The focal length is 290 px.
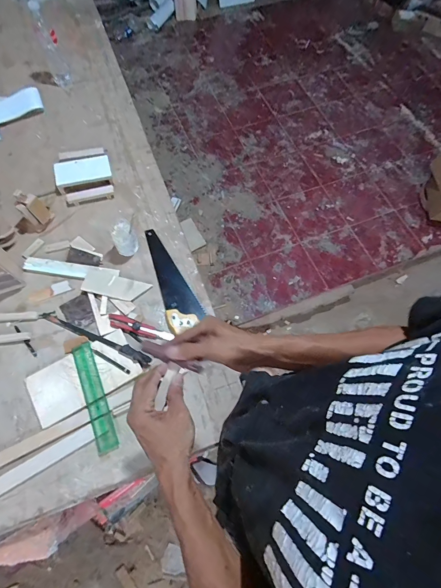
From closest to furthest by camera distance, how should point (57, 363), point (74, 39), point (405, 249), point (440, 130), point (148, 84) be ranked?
1. point (57, 363)
2. point (74, 39)
3. point (405, 249)
4. point (440, 130)
5. point (148, 84)

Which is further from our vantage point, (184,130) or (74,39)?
(184,130)

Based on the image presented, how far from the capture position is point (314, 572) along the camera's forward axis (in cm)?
19.2

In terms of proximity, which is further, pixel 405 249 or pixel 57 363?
pixel 405 249

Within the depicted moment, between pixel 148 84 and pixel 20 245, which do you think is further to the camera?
pixel 148 84

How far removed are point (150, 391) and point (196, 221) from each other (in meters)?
1.371

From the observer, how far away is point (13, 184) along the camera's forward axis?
91.2 centimetres

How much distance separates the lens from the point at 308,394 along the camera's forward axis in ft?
1.145

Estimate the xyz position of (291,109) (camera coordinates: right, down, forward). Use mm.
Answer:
(465, -1227, 2036)

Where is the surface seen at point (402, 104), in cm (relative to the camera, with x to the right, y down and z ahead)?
(117.7, -122.8, 202.2)

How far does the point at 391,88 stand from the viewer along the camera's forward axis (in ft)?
7.002

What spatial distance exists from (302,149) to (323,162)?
6.20 inches

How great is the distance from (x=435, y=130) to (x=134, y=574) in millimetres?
2817

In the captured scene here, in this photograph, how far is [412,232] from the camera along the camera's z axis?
1615mm

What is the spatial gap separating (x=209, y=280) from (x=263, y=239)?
0.375m

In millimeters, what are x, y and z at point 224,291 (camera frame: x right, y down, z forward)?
(13, -7, 1452)

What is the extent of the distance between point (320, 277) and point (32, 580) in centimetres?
178.0

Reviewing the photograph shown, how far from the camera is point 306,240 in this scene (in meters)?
1.590

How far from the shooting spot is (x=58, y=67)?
3.613ft

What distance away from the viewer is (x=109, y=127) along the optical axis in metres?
1.046

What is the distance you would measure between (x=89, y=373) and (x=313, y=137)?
192.2 centimetres

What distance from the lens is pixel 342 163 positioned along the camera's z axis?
5.942 feet

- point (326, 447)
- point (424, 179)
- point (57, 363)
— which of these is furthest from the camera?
point (424, 179)
